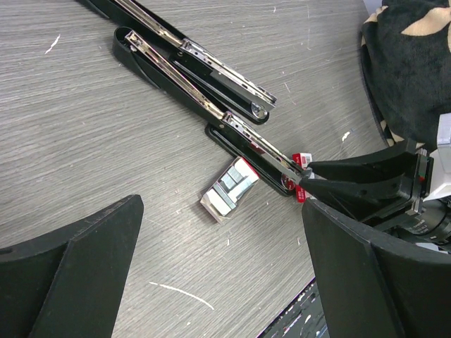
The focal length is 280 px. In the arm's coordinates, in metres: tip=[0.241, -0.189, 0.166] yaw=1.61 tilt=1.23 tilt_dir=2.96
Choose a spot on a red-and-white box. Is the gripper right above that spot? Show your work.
Red-and-white box: pixel (303, 158)
Where the gripper would land: (141, 222)
Error right in the image ≈ 0.206 m
Error up in the image ≈ 0.095 m
Image right, in the arm's axes = (cos(yaw), sin(yaw)) = (cos(1.61), sin(1.61)) = (-0.039, 0.999)
Image up, in the arm's axes = (-sin(yaw), cos(yaw)) = (-0.999, -0.039)
Move = error right × image right + error up × image up = 0.206 × (-0.039, 0.999) + 0.095 × (-0.999, -0.039) = (-0.103, 0.202) m
New position = tip + move = (0.241, -0.189) + (-0.103, 0.202) = (0.138, 0.013) m
Distance to move = √((-0.103)² + 0.202²) = 0.227 m
Lined up (within 0.02 m)? 0.227 ≥ 0.02, so no
